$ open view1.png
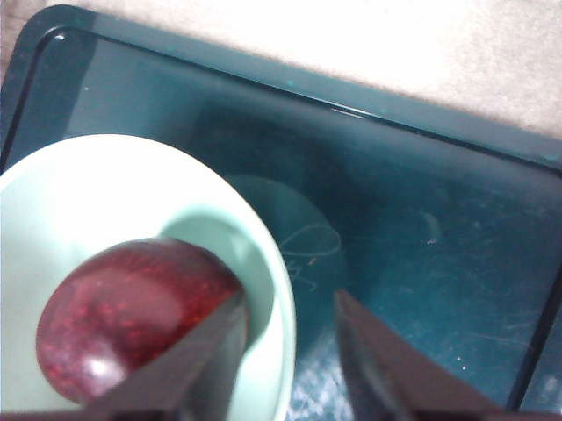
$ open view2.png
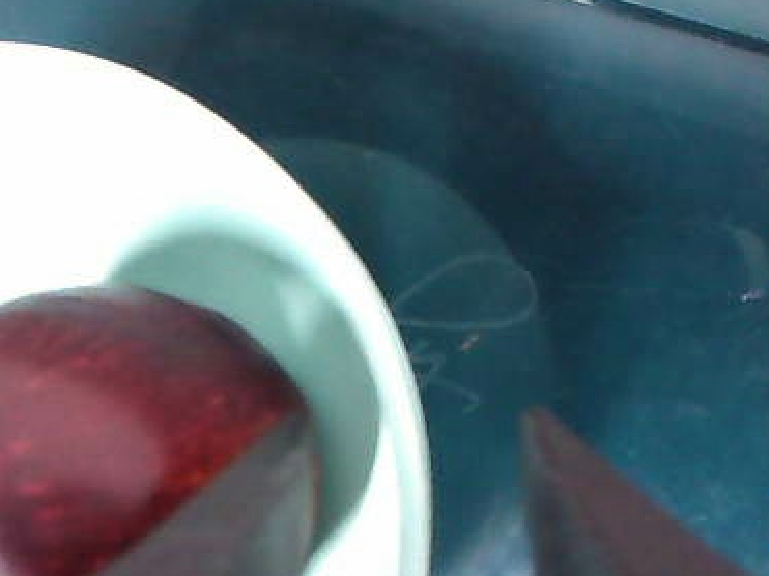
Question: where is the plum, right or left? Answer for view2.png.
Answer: left

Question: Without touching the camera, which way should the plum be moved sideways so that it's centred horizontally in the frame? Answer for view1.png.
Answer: right

